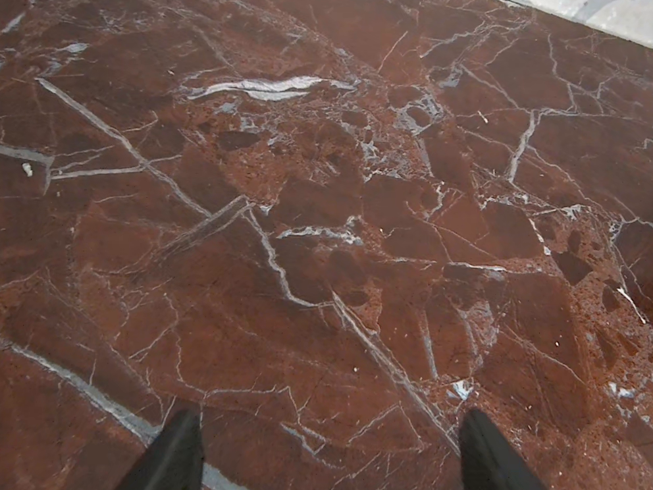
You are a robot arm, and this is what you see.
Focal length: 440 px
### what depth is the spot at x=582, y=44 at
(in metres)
Roughly 0.422 metres from the viewpoint.

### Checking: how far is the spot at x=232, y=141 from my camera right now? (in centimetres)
Somewhere near 29.5 centimetres.

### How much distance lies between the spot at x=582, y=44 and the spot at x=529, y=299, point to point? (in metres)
Somewhere around 0.280 metres.

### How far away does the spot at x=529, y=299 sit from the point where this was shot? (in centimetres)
It's roughly 30.5 centimetres from the lens.

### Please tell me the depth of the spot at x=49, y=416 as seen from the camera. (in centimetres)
Around 22.3 centimetres.

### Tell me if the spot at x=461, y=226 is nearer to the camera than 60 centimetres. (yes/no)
Yes.

